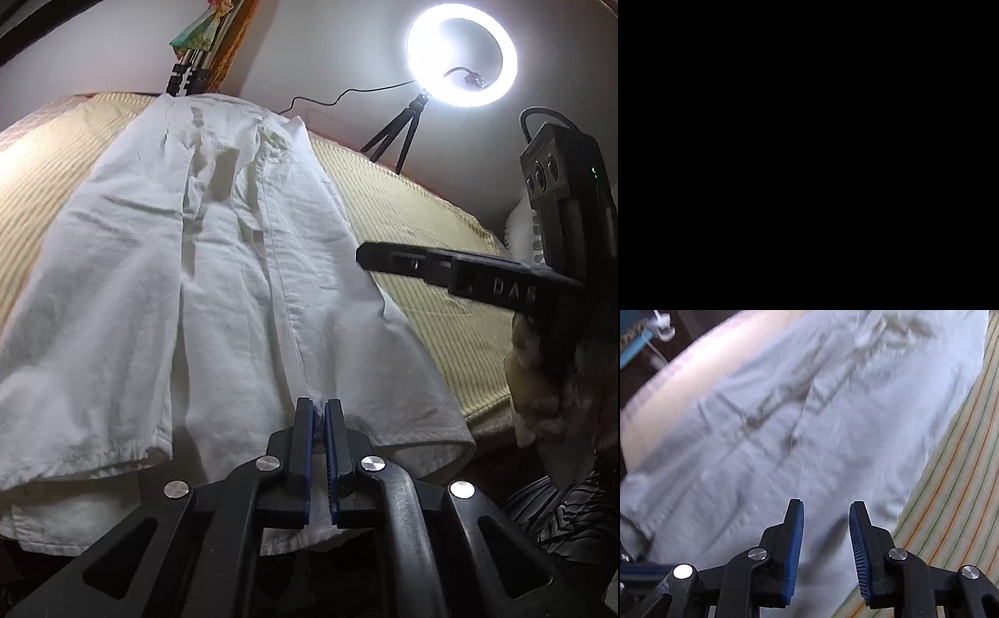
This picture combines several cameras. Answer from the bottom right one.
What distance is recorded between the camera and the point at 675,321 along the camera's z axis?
1211 millimetres

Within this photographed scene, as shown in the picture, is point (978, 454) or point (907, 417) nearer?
point (978, 454)

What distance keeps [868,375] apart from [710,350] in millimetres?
320

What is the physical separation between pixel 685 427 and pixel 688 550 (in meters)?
0.13

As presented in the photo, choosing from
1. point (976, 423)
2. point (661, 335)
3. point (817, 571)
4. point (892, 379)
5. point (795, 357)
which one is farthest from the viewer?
point (661, 335)

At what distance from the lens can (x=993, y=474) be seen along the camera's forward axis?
13.5 centimetres

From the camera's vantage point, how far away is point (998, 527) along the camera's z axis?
0.383 feet

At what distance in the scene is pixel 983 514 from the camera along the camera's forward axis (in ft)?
0.41

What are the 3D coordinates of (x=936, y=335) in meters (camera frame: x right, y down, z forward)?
(0.152, -0.152, 0.235)

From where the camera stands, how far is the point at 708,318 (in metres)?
1.25

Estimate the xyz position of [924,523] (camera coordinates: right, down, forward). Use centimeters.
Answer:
(7.0, 3.8, 13.6)

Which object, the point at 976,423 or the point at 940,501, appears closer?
the point at 940,501

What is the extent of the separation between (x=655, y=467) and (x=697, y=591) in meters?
0.19

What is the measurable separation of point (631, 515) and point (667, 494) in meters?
0.05

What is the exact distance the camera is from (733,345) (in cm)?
36.2

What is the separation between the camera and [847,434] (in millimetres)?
185

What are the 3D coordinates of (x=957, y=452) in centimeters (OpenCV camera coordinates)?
(10.7, -0.7, 15.5)

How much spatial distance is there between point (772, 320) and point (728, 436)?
0.975 feet

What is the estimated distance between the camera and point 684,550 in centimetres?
16.0

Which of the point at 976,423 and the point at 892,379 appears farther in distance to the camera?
the point at 892,379

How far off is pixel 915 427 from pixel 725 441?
6.21 inches

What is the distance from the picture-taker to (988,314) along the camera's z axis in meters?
0.25

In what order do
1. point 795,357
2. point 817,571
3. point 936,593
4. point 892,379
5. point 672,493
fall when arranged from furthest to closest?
point 795,357
point 892,379
point 672,493
point 817,571
point 936,593
